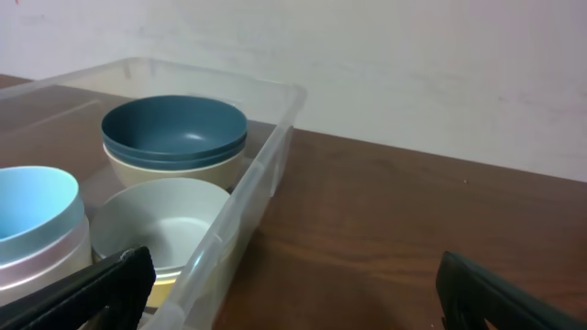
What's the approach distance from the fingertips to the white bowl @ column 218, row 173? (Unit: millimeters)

220 mm

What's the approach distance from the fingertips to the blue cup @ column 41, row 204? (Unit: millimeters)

108 mm

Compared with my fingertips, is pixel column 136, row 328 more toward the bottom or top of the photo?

Bottom

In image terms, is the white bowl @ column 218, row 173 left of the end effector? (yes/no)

Yes

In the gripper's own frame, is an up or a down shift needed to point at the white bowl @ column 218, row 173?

Down

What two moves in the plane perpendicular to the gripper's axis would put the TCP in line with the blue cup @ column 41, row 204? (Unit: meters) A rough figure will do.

Left by 0.18 m, down by 0.04 m

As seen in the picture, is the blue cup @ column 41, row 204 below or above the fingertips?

Above

